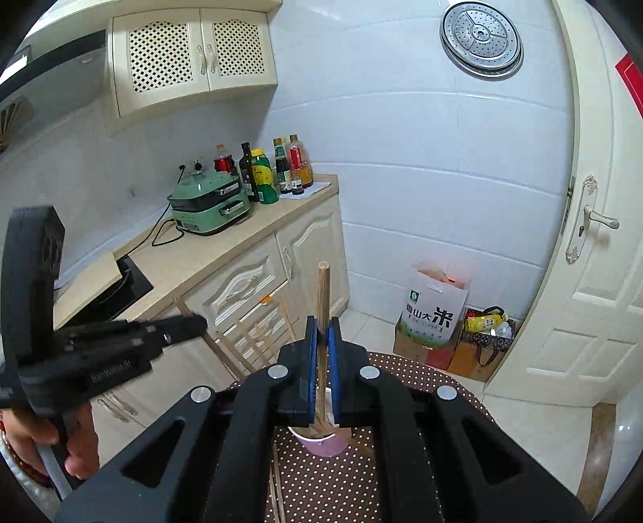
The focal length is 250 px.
- Where along the depth axis is the surface at 332,103, counting from the camera?
- That's 86.5 cm.
- Distance of the pink cup @ 324,443 from the lens?
- The camera is 24.1 cm from the pink cup @ 324,443.
- In this picture, how far from the camera is the surface at 373,295?
- It's 130.9 cm away.
- What is the true 3D distance from the pink cup @ 324,443 to the surface at 373,295?
- Roughly 110.6 cm.
- Depth of the surface at 503,357 from the viewer?
- 75.1 cm, roughly.
- Estimate how far from the lens the surface at 236,237 is.
- It's roughly 77.4 cm from the lens.
